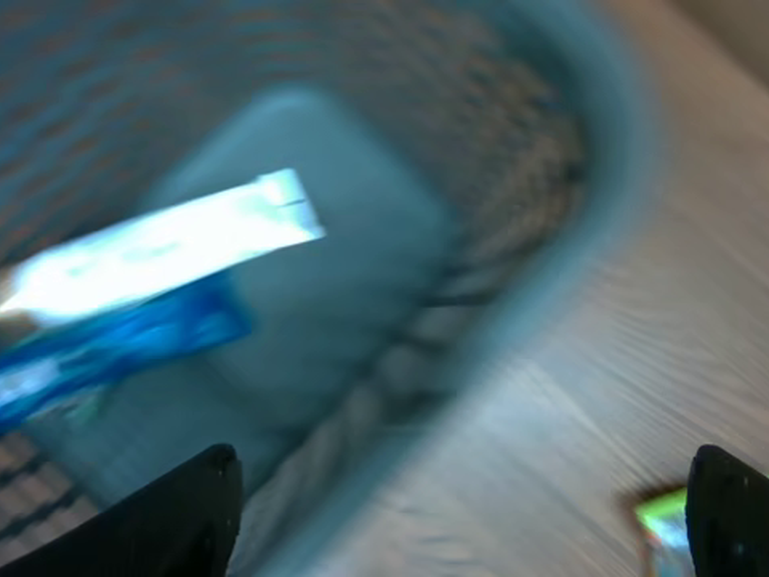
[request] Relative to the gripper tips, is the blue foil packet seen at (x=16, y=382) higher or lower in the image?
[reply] In the image, the blue foil packet seen at (x=16, y=382) appears higher than the gripper tips.
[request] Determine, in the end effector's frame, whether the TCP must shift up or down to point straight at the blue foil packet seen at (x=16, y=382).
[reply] It's down.
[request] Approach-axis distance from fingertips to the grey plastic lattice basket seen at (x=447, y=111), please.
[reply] Looks like 265 mm.
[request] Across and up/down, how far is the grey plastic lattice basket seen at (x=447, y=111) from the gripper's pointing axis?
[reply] Go 7 mm left and 30 mm up.
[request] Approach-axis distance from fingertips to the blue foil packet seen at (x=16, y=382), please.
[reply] Looks like 221 mm.
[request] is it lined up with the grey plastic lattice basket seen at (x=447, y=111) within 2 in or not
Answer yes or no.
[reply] yes
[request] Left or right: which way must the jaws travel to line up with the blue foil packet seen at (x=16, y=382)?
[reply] My answer: left.
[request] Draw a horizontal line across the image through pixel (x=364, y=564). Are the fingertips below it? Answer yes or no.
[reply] No.
